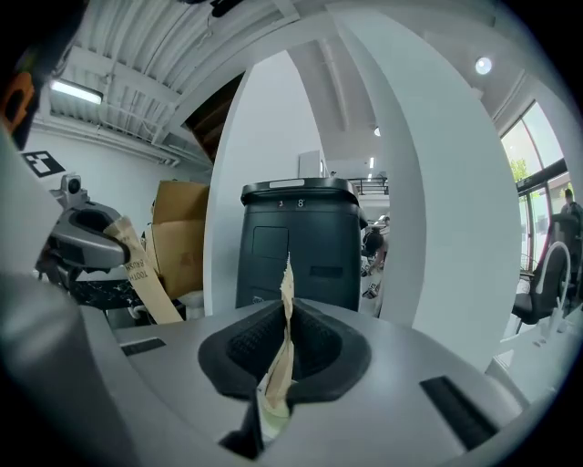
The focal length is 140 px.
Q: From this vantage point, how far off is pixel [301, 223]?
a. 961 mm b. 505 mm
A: b
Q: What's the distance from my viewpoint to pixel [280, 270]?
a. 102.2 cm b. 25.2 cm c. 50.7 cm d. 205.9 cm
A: c
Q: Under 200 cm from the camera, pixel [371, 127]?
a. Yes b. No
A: b
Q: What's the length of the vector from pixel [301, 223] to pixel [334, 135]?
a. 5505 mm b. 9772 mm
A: a
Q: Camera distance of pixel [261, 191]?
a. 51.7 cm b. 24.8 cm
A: a
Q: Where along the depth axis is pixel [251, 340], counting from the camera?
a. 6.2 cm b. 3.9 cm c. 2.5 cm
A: a
